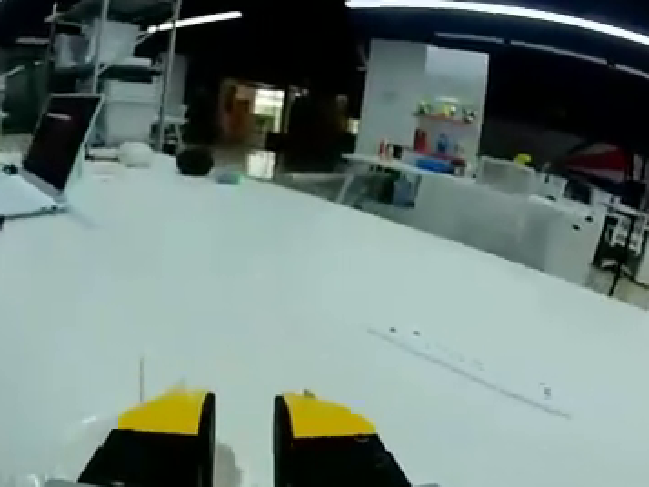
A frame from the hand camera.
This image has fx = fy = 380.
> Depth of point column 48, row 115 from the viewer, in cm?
Looks like 76.9 cm.
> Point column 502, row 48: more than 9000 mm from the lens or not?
No.
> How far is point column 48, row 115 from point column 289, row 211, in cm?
Roughly 70.4 cm.
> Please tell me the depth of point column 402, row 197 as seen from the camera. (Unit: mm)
I'd estimate 5213 mm.
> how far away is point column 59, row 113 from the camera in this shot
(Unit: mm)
Maybe 732 mm.
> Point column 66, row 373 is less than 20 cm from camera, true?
No.
